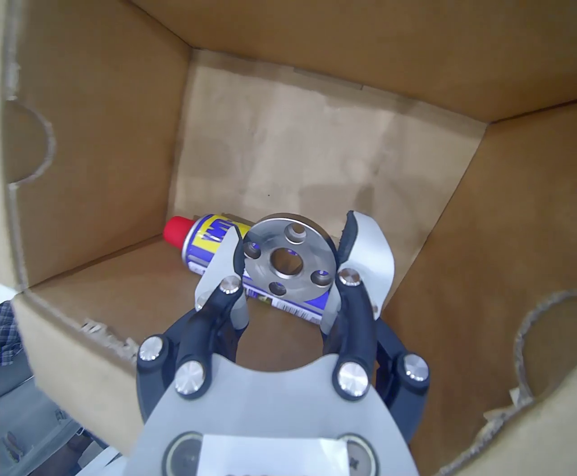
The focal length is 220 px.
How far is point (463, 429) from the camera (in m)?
0.098
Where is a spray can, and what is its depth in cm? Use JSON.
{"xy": [197, 238], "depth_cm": 20.1}
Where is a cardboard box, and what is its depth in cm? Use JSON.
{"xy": [125, 129], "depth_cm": 17.8}
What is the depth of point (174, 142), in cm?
23.9
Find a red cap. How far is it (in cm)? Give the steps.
Location: (177, 228)
Endpoints: (170, 243), (183, 217)
Size in pixels = sqrt((183 - 170)^2 + (243 - 217)^2) = 29 px
Actual size ≈ 3.2 cm
Distance from the camera = focal length * actual size / size in pixels = 220 * 3.2 / 29 = 24.3 cm
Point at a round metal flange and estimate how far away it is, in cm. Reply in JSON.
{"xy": [289, 235], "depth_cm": 11.6}
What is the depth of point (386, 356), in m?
0.075
